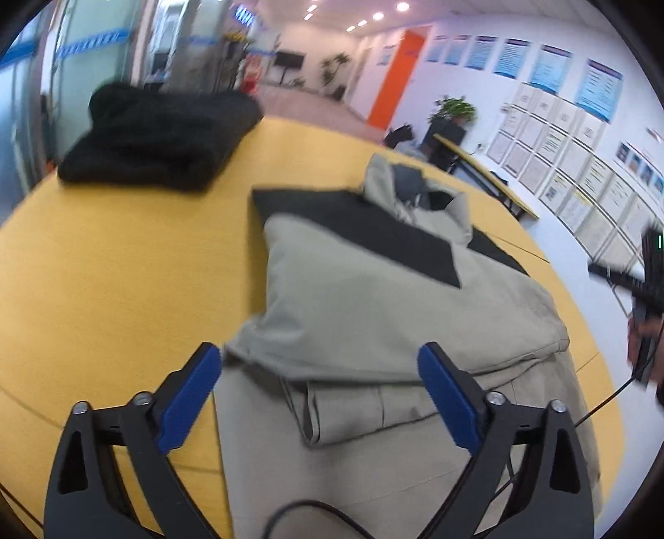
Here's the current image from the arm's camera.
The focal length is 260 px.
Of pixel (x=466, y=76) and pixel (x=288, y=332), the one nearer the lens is pixel (x=288, y=332).
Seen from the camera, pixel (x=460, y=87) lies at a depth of 225 cm.
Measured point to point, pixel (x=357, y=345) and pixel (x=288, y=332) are 5 cm apart.
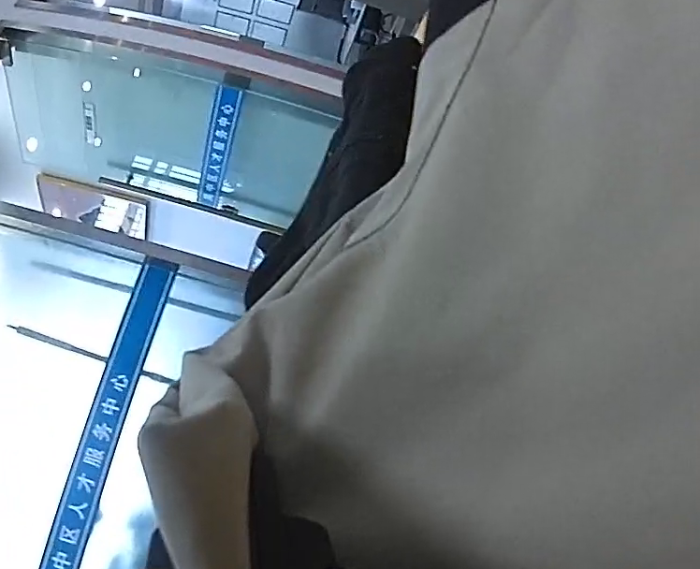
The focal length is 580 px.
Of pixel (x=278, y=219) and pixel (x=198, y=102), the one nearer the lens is pixel (x=198, y=102).
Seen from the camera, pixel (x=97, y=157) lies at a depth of 265 cm.
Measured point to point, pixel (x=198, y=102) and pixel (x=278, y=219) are 76 cm apart.
